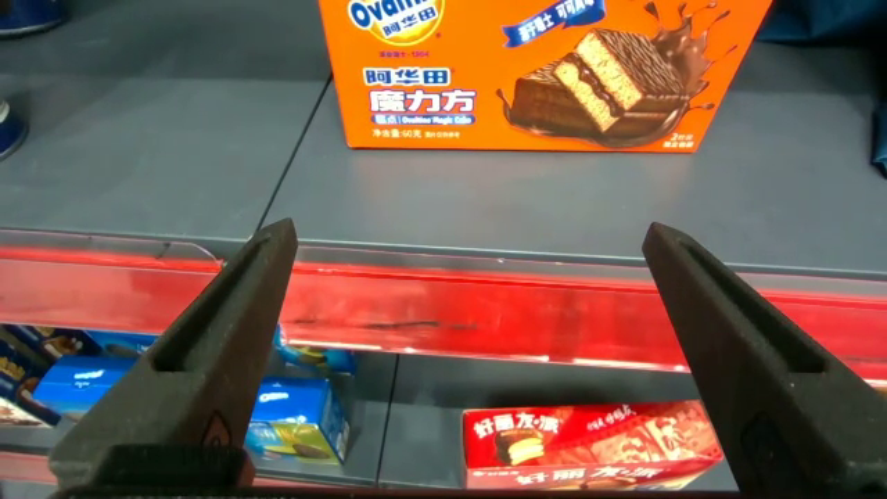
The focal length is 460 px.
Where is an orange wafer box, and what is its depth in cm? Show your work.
Position in the image: (537, 75)
Opposite edges: (334, 76), (733, 76)
Size in the image = 733 - 334 = 399 px
Physical size ~ 18.7 cm
Depth = focal length * physical size / size in the image = 460 * 18.7 / 399 = 21.6 cm
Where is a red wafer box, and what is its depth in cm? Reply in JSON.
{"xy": [620, 445], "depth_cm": 44.9}
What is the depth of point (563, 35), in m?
0.20
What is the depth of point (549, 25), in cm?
19.9
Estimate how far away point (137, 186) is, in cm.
23.4
